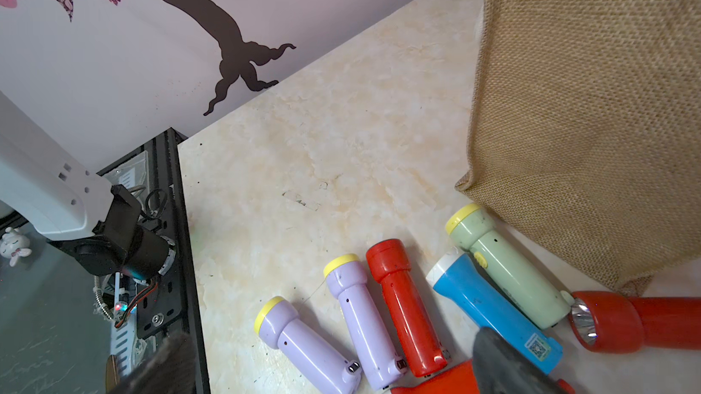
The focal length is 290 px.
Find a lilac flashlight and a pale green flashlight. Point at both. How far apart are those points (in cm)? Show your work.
Lilac flashlight: at (333, 372), depth ≈ 27.4 cm
Pale green flashlight: at (543, 304), depth ≈ 25.5 cm
Gap across the image ≈ 20.0 cm
Depth gap = 27.4 - 25.5 = 1.9 cm
Distance = √(gap across the image² + depth gap²) = √(20.0² + 1.9²) = 20.1 cm
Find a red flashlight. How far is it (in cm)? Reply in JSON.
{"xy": [427, 357], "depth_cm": 25.9}
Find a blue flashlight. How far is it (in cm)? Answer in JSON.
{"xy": [455, 281], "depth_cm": 27.7}
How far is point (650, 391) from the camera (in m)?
0.232
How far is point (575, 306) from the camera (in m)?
0.251
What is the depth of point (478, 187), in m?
0.342
